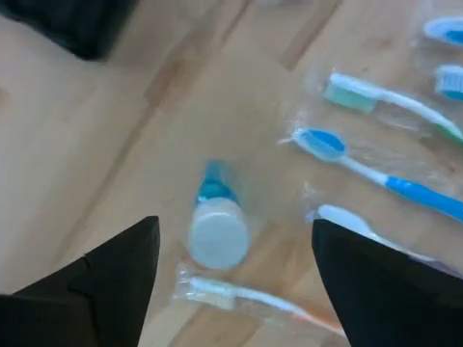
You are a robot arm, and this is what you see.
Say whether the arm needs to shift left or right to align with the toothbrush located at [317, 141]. right
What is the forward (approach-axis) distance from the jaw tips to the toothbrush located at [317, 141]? 7.2 cm
